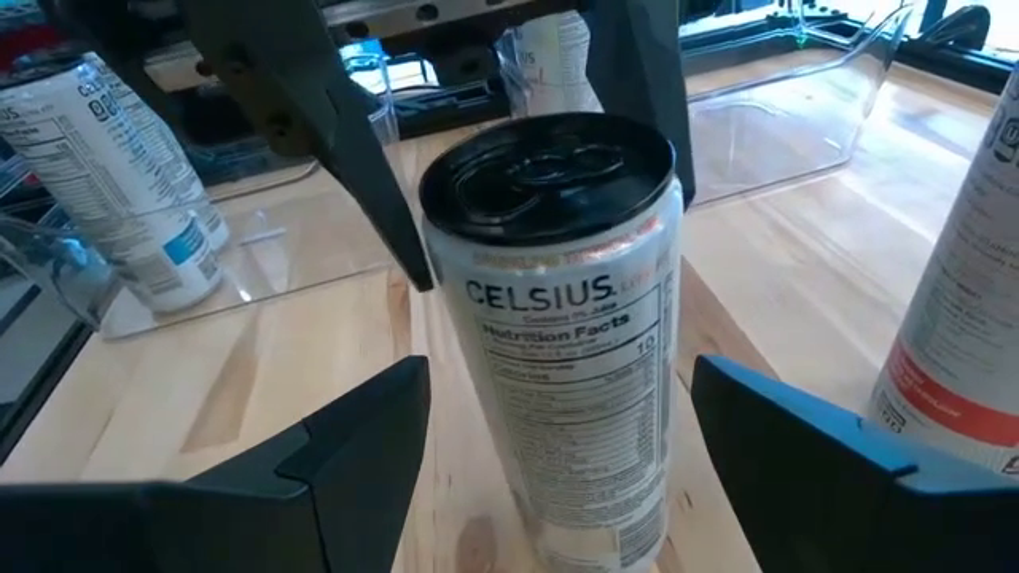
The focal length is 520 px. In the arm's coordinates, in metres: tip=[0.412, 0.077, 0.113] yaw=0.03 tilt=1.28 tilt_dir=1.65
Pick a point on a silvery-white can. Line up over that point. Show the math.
Silvery-white can: at (156, 148)
Spot straight below the gripper: (568, 374)
Offset right in the image ~ -0.261 m
Offset up in the image ~ 0.258 m
Image right, in the arm's axes = (cos(yaw), sin(yaw)) = (cos(0.03), sin(0.03)) = (1.000, 0.030)
Image up, in the arm's axes = (-sin(yaw), cos(yaw)) = (-0.030, 1.000)
Move = offset right * image right + offset up * image up = -0.261 * (1.000, 0.030) + 0.258 * (-0.030, 1.000) = (-0.269, 0.250) m
Target = tip + move = (0.412, 0.077) + (-0.269, 0.250) = (0.143, 0.327) m
Length of the move = sqrt((-0.269)**2 + 0.250**2) = 0.367 m
Lined up already (within 0.02 m)? 0.367 >= 0.02, so no
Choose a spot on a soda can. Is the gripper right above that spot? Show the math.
Soda can: at (946, 390)
Spot straight below the gripper: (568, 374)
Offset right in the image ~ 0.125 m
Offset up in the image ~ 0.042 m (as if seen from straight overhead; perspective puts the point's pixel below the landing spot)
Image right, in the arm's axes = (cos(yaw), sin(yaw)) = (cos(0.03), sin(0.03)) = (1.000, 0.030)
Image up, in the arm's axes = (-sin(yaw), cos(yaw)) = (-0.030, 1.000)
Move = offset right * image right + offset up * image up = 0.125 * (1.000, 0.030) + 0.042 * (-0.030, 1.000) = (0.124, 0.046) m
Target = tip + move = (0.412, 0.077) + (0.124, 0.046) = (0.536, 0.123) m
Length of the move = sqrt(0.124**2 + 0.046**2) = 0.132 m
Lined up (within 0.02 m)? 0.132 >= 0.02, so no
